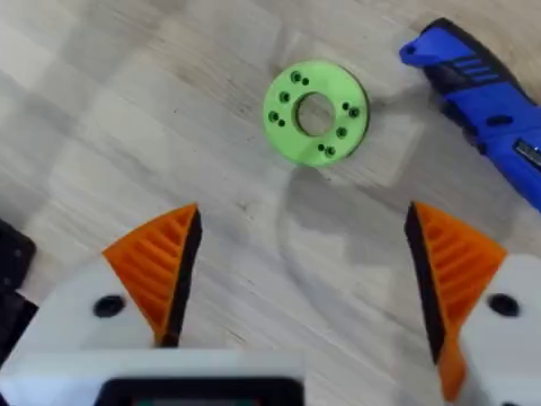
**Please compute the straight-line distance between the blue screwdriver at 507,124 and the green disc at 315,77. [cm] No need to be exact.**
That's roughly 15 cm.

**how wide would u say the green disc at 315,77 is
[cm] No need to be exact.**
The green disc at 315,77: about 9 cm.

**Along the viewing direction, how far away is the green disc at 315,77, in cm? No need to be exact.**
I'd say 34 cm.

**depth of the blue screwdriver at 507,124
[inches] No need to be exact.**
That's 12 in.

